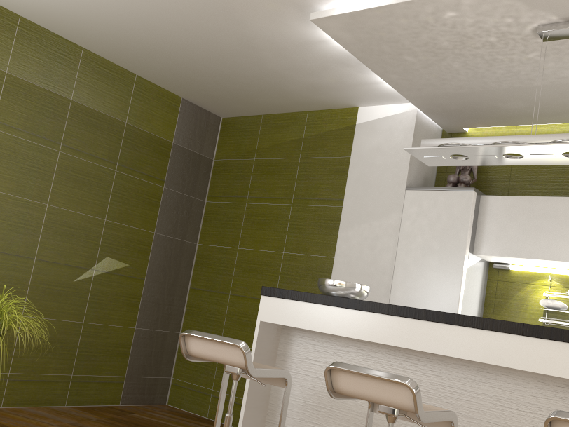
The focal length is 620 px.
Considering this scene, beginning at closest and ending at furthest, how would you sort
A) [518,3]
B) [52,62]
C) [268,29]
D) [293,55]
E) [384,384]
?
[384,384] → [518,3] → [268,29] → [293,55] → [52,62]

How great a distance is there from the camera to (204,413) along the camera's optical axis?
17.6 feet

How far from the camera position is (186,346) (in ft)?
9.68

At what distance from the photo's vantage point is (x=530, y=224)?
4.17m

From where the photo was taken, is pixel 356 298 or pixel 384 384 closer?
pixel 384 384

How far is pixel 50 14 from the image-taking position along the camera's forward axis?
4374 millimetres

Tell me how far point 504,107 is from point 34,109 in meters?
3.37

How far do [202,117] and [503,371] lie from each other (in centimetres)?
390

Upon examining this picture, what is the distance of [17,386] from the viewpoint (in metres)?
4.55

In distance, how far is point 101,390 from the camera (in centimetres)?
511

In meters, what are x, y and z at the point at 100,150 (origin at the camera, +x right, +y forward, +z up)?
(-1.48, 5.04, 0.51)

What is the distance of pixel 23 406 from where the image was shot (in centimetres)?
459

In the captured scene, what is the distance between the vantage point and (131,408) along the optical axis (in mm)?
5231

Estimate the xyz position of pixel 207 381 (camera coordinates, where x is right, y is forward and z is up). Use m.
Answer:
(-0.67, 5.43, -1.47)

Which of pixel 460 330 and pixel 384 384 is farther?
pixel 460 330

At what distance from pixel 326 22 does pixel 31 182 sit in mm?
2477

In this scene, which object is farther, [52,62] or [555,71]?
[52,62]

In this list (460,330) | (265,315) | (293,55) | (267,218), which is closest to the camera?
(460,330)

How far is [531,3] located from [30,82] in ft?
11.2

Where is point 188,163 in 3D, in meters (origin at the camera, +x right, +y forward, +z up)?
(-0.89, 5.77, 0.46)

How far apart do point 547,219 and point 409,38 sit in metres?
1.55

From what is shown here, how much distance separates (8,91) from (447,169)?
11.0 ft

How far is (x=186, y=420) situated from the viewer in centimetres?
511
